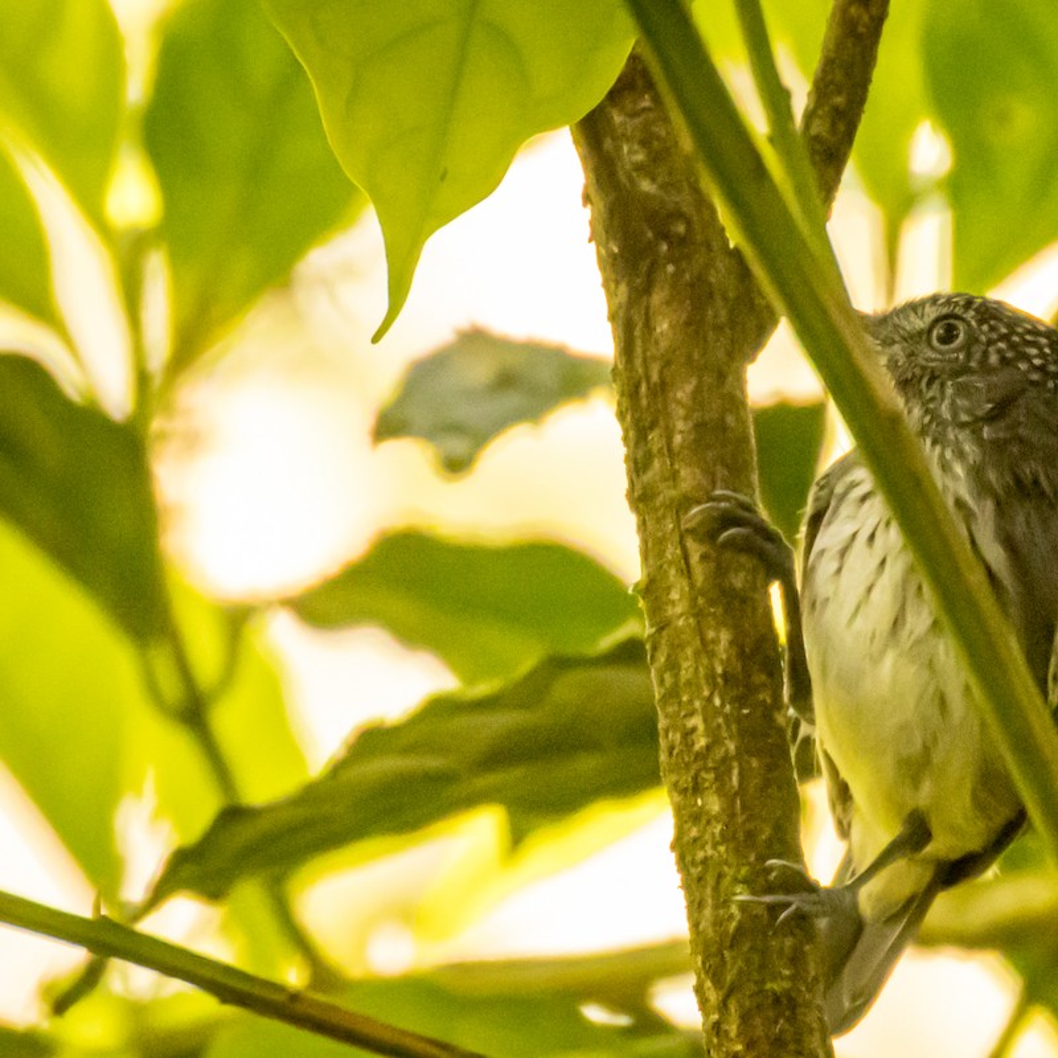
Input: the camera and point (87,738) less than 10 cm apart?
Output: No
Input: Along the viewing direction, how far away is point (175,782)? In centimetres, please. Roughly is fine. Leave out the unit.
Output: 35
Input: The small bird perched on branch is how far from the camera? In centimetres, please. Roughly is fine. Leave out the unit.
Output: 33
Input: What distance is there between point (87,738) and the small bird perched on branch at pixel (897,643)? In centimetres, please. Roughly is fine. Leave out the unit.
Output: 10
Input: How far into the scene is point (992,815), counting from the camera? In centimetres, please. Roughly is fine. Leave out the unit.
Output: 34
